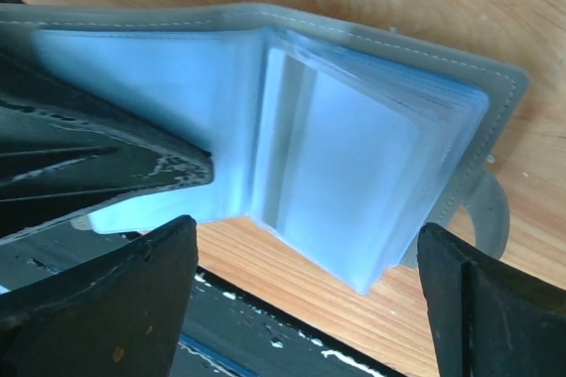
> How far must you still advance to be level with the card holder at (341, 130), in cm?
1.7
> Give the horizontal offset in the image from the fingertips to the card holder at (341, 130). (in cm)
right by 1.2
